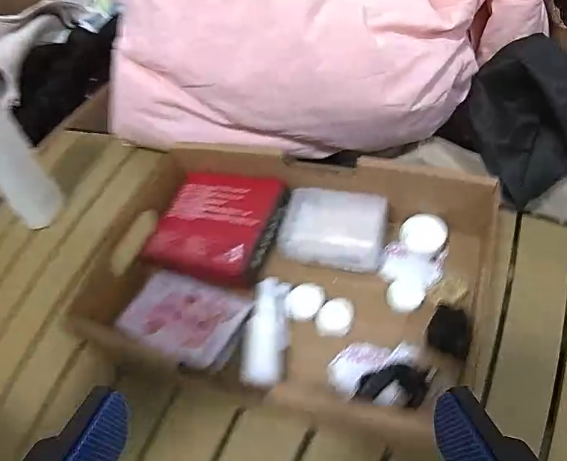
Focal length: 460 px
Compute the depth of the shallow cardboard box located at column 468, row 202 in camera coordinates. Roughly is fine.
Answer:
37 centimeters
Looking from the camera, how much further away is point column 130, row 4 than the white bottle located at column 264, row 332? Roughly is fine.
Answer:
9 centimeters
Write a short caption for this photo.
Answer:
Assorted small items in a cardboard box
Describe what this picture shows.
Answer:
A shallow cardboard box holding a red box, a clear plastic container, a white bottle and other small items sits on a slatted wooden surface, with pink fabric behind it and blue gripper tips at the bottom edge.
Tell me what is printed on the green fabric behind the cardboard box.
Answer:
The fabric is pink, with no visible print.
